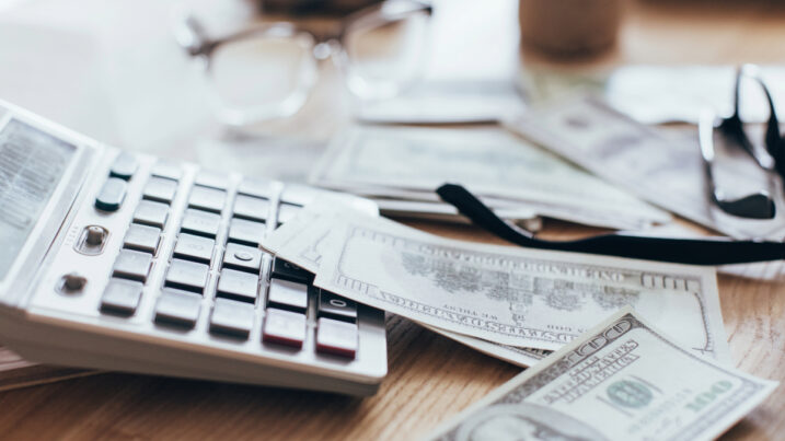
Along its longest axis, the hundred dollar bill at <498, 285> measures 0.153 metres.
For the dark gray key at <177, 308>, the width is 0.012 metres.
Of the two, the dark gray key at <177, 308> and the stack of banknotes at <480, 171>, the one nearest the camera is the dark gray key.
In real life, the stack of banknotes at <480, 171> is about 0.141 metres long.
